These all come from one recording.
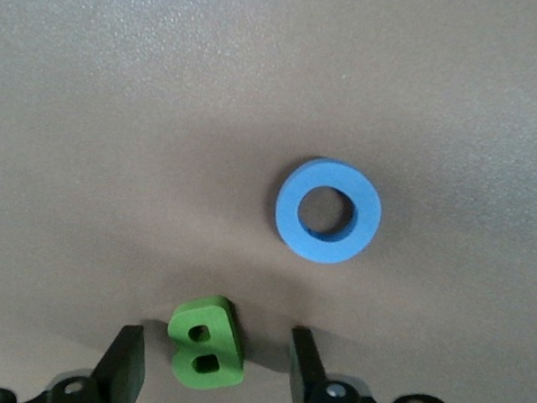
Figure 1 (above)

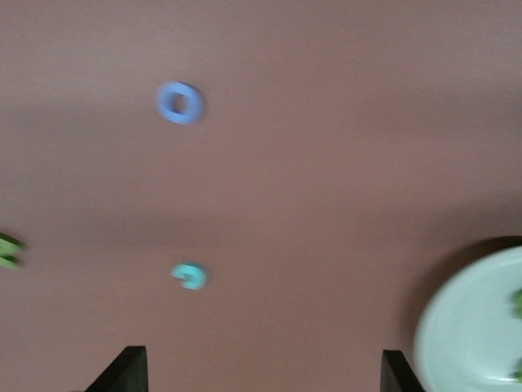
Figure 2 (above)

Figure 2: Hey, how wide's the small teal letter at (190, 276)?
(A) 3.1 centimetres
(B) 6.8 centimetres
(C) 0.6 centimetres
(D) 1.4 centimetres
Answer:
A
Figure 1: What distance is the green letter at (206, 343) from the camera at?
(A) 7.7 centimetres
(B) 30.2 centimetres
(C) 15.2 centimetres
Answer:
C
